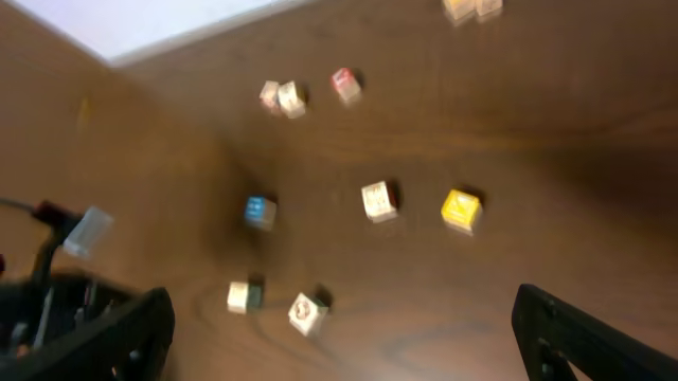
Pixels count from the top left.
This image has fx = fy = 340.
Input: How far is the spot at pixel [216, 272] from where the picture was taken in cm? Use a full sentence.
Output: In camera coordinates, the spot at pixel [216, 272] has a depth of 51.4cm.
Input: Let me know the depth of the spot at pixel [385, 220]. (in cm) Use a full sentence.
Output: The image puts the spot at pixel [385, 220] at a depth of 41.7cm.
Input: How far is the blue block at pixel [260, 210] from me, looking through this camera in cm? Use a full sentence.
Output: Measured from the camera, the blue block at pixel [260, 210] is 46.5cm away.
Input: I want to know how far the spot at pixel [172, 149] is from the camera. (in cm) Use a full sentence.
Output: From the lens, the spot at pixel [172, 149] is about 67.1cm away.
